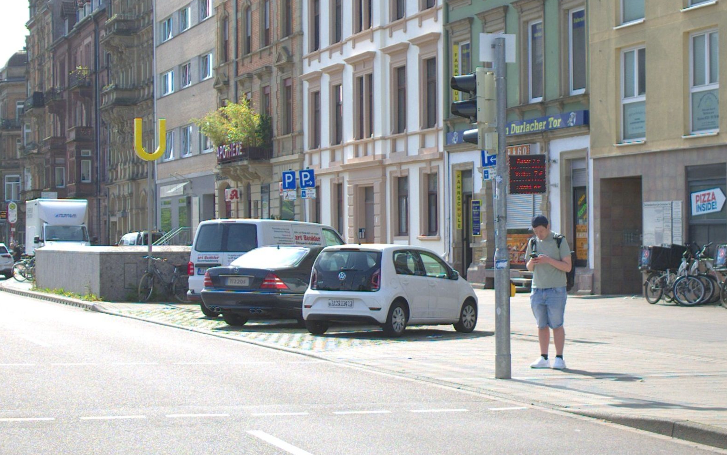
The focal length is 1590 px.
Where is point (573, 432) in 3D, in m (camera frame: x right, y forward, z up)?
(1.60, 12.13, -1.55)

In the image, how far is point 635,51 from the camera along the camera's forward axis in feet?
123

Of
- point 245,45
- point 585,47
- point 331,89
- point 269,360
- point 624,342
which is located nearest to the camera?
point 269,360

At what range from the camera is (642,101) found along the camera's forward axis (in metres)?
37.2

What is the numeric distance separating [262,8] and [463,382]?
5387 centimetres

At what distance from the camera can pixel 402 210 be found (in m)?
52.6

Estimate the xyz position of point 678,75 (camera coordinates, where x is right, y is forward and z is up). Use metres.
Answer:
(6.99, 35.46, 3.36)

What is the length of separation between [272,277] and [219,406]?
14022 millimetres

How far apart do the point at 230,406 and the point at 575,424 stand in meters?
2.95

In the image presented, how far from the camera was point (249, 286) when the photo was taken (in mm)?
27585

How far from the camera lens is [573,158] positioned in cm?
4075

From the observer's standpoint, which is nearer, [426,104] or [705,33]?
[705,33]

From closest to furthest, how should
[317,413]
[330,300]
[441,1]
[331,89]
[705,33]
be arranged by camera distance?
[317,413] < [330,300] < [705,33] < [441,1] < [331,89]

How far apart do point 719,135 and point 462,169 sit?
562 inches

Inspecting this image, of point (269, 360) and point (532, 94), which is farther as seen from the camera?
point (532, 94)

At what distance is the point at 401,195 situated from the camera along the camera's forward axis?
52701 mm

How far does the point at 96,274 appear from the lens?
42.4 meters

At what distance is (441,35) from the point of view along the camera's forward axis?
4906cm

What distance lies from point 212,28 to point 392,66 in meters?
26.3

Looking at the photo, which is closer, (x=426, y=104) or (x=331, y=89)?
(x=426, y=104)

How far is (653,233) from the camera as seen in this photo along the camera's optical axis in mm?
36692

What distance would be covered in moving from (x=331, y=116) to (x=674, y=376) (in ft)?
143

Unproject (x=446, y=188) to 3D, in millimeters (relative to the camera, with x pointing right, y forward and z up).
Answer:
(2590, 49851, 1207)
